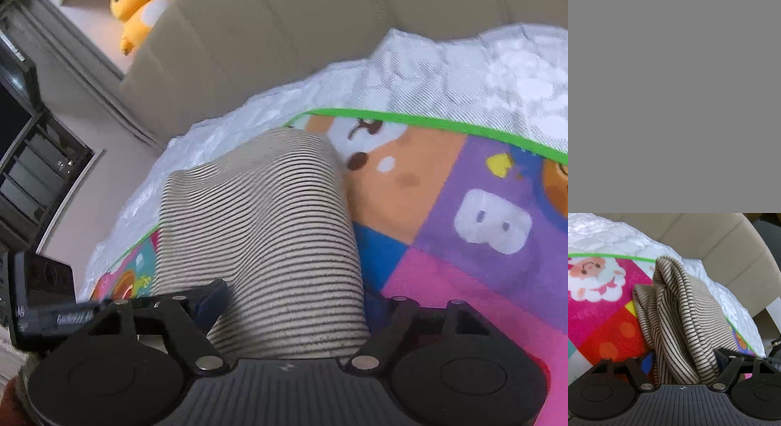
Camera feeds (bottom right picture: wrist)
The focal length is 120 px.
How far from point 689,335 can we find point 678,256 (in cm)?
39.5

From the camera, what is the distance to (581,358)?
0.097 metres

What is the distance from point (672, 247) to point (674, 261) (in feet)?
1.117

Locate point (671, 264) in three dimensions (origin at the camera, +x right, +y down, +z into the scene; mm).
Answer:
(-4, -67, 140)

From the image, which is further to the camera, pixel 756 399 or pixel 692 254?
pixel 692 254

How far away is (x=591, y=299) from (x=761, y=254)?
631mm

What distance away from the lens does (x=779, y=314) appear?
0.763 m

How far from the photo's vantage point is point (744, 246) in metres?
0.388

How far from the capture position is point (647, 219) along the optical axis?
1.069 ft

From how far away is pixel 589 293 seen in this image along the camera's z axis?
14.0 cm

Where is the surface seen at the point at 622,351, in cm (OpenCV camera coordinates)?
(-6.3, 3.7, 13.4)

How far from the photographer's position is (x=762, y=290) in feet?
1.757

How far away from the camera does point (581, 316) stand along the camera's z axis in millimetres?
119

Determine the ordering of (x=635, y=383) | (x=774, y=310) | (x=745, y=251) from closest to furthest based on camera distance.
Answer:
(x=635, y=383), (x=745, y=251), (x=774, y=310)

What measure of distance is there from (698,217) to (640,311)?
0.411 m

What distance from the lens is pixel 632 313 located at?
17.1 centimetres

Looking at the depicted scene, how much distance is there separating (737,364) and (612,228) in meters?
0.443

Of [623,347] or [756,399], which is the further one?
[623,347]

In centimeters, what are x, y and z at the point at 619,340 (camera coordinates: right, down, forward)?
(-6.8, 2.5, 13.9)

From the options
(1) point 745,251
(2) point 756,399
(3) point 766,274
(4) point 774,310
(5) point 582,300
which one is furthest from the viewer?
(4) point 774,310

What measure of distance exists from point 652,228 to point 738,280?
44.1 cm

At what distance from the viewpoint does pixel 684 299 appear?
0.123m

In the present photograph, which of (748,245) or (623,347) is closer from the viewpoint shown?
(623,347)
